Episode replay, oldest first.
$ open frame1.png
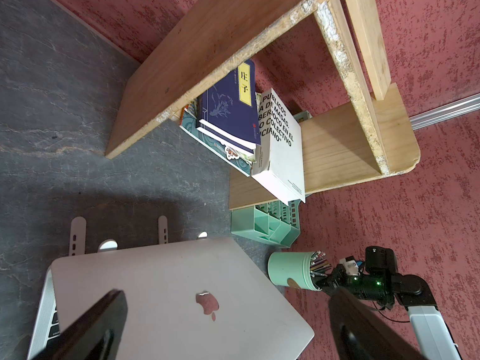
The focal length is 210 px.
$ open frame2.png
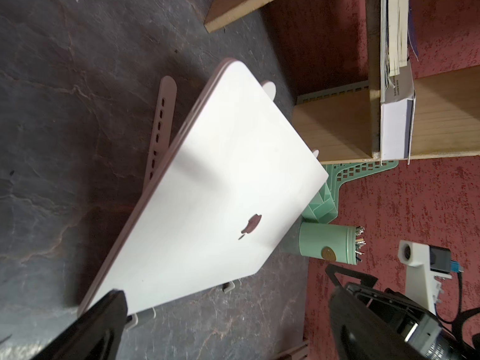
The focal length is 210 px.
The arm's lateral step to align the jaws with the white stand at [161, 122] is 76 millimeters to the left.
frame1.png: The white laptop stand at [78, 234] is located 370 millimeters from the end effector's fingertips.
